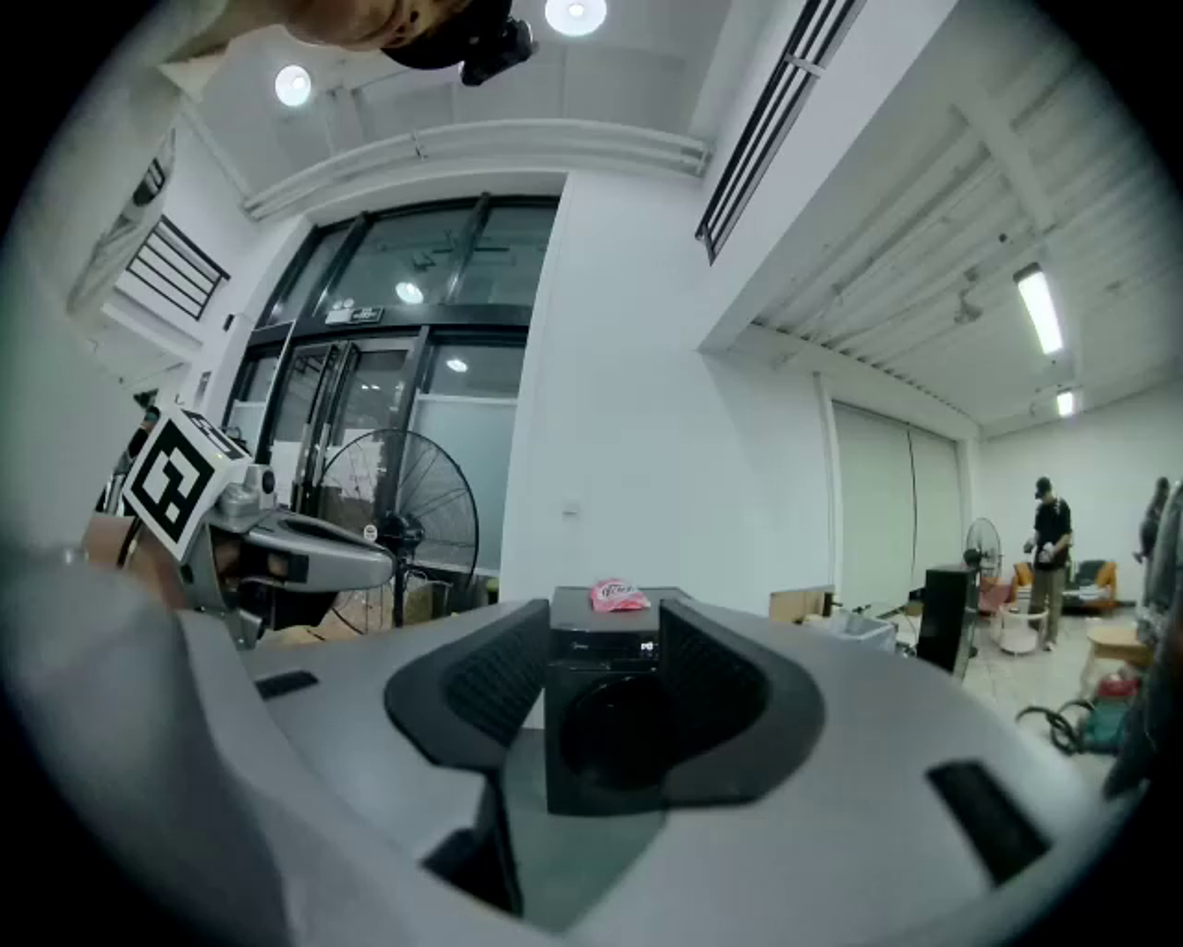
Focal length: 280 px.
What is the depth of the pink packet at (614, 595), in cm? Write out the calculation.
Physical span ≈ 22.3 cm
Edge pixels: (590, 595), (646, 595)
Span in pixels = 646 − 590 = 56 px
Distance from the camera = focal length × physical span ÷ span in pixels = 280 × 22.3 ÷ 56 = 111.5 cm
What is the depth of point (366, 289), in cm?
208.9
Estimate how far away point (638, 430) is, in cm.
170.7
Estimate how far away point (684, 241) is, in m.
2.066
